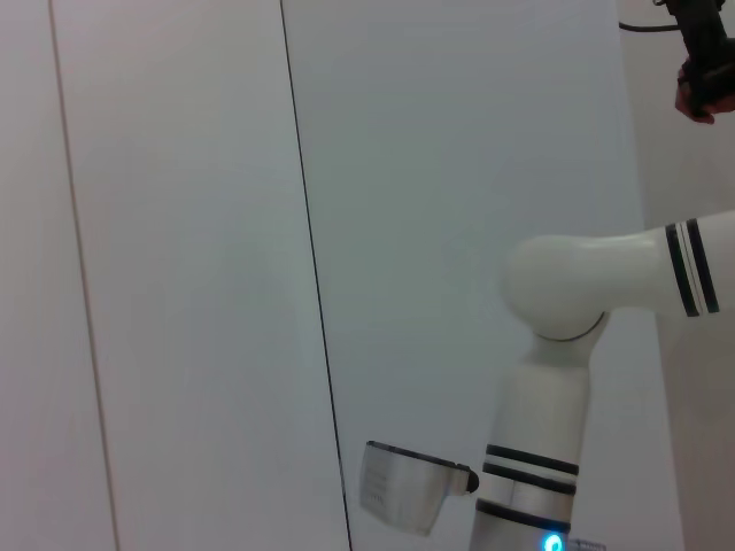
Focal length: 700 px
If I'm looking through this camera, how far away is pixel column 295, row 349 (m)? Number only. 0.788
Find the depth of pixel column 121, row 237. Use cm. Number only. 52.4
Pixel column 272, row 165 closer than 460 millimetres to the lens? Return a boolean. false
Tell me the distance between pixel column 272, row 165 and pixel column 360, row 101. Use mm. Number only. 159
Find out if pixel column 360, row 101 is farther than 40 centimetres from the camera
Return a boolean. true
